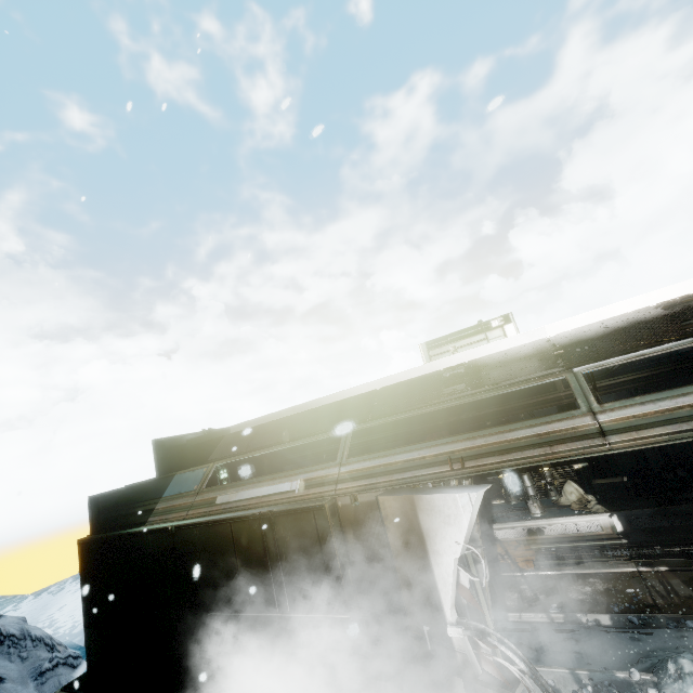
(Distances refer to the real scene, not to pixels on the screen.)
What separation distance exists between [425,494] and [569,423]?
1946 millimetres

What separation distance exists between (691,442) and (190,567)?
41.4 ft

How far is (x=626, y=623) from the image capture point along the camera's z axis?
5.52m

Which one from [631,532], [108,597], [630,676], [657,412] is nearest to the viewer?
[657,412]

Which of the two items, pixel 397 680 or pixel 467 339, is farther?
pixel 467 339

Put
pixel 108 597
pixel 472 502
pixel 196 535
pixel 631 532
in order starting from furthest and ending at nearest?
pixel 631 532, pixel 108 597, pixel 196 535, pixel 472 502

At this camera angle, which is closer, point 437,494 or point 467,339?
point 437,494

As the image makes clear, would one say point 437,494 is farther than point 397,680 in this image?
No

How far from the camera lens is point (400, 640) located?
4.58m

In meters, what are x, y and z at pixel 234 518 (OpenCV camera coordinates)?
(-1.90, 2.90, 5.86)

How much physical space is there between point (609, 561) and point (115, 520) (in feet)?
36.5

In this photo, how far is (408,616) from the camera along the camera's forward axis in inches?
165

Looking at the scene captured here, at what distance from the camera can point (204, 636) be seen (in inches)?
236

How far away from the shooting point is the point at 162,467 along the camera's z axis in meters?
10.4

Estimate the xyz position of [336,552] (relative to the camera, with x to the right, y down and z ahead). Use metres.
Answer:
(-0.15, 2.92, 4.91)

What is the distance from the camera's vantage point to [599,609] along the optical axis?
605 cm

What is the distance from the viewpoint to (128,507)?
843 centimetres

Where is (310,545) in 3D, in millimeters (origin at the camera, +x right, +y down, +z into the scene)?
(-535, 2930, 5109)

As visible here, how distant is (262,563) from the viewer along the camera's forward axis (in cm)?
551

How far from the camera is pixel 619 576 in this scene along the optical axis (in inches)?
267

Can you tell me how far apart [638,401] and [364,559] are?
402cm

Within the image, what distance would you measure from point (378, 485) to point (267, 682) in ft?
11.7

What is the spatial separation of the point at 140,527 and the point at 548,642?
7902 millimetres
